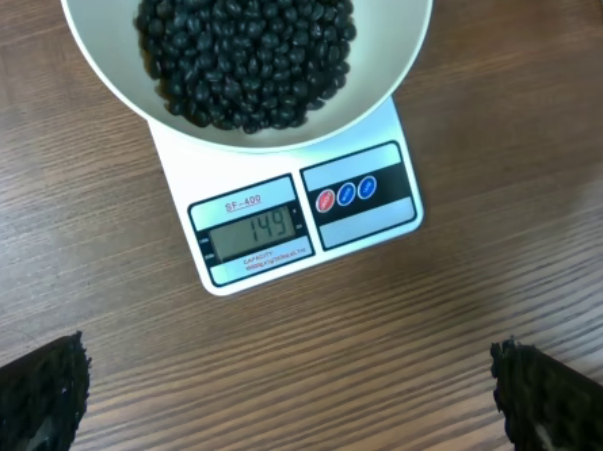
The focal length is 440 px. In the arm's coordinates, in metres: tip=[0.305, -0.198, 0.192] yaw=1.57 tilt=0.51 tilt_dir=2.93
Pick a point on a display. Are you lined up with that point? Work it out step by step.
Display: at (260, 228)
Spot straight below the gripper: (266, 271)
Gap right in the image ≈ -0.005 m
Gap up in the image ≈ 0.028 m
Image right, in the arm's axes = (cos(yaw), sin(yaw)) = (cos(1.57), sin(1.57)) = (0.001, 1.000)
Image up, in the arm's axes = (-sin(yaw), cos(yaw)) = (-1.000, 0.001)
Move = gap right * image right + gap up * image up = -0.005 * (0.001, 1.000) + 0.028 * (-1.000, 0.001) = (-0.028, -0.005) m
Target = tip + move = (0.305, -0.198) + (-0.028, -0.005) = (0.277, -0.203) m
Distance to move = sqrt((-0.028)^2 + (-0.005)^2) = 0.028 m
Lined up (within 0.02 m)? 0.028 >= 0.02, so no
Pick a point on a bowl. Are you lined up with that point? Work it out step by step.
Bowl: at (100, 31)
Spot straight below the gripper: (266, 271)
Gap right in the image ≈ -0.083 m
Gap up in the image ≈ 0.120 m
Image right, in the arm's axes = (cos(yaw), sin(yaw)) = (cos(1.57), sin(1.57)) = (0.001, 1.000)
Image up, in the arm's axes = (-sin(yaw), cos(yaw)) = (-1.000, 0.001)
Move = gap right * image right + gap up * image up = -0.083 * (0.001, 1.000) + 0.120 * (-1.000, 0.001) = (-0.120, -0.083) m
Target = tip + move = (0.305, -0.198) + (-0.120, -0.083) = (0.185, -0.281) m
Distance to move = sqrt((-0.120)^2 + (-0.083)^2) = 0.146 m
Lined up (within 0.02 m)? 0.146 >= 0.02, so no
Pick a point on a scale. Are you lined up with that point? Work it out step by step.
Scale: at (401, 146)
Spot straight below the gripper: (266, 271)
Gap right in the image ≈ 0.086 m
Gap up in the image ≈ 0.082 m
Image right, in the arm's axes = (cos(yaw), sin(yaw)) = (cos(1.57), sin(1.57)) = (0.001, 1.000)
Image up, in the arm's axes = (-sin(yaw), cos(yaw)) = (-1.000, 0.001)
Move = gap right * image right + gap up * image up = 0.086 * (0.001, 1.000) + 0.082 * (-1.000, 0.001) = (-0.082, 0.086) m
Target = tip + move = (0.305, -0.198) + (-0.082, 0.086) = (0.223, -0.112) m
Distance to move = sqrt((-0.082)^2 + 0.086^2) = 0.119 m
Lined up (within 0.02 m)? 0.119 >= 0.02, so no
